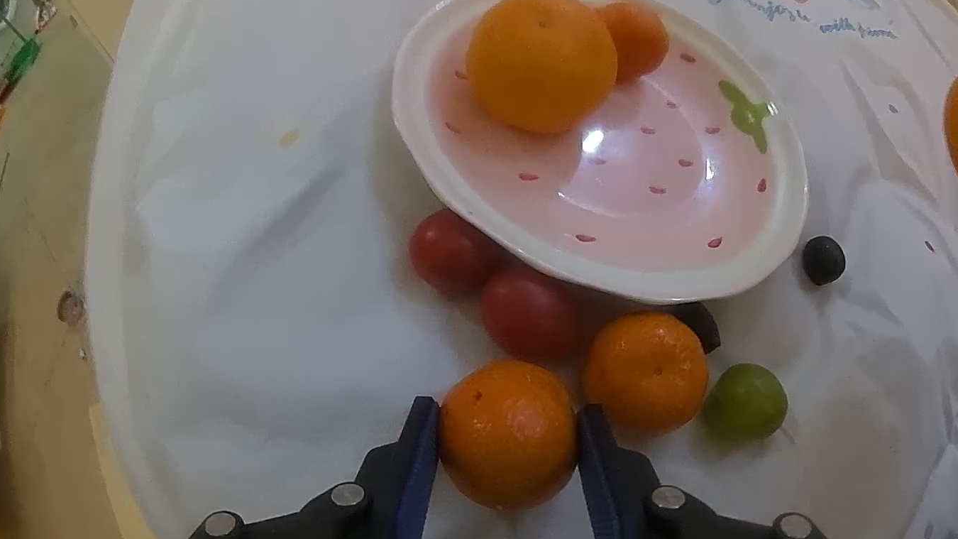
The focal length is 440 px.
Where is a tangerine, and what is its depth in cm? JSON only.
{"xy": [508, 434], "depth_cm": 10.3}
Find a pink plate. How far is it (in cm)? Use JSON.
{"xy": [646, 167], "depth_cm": 19.0}
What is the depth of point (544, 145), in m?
0.184
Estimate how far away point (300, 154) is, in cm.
15.3
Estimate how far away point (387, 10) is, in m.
0.187
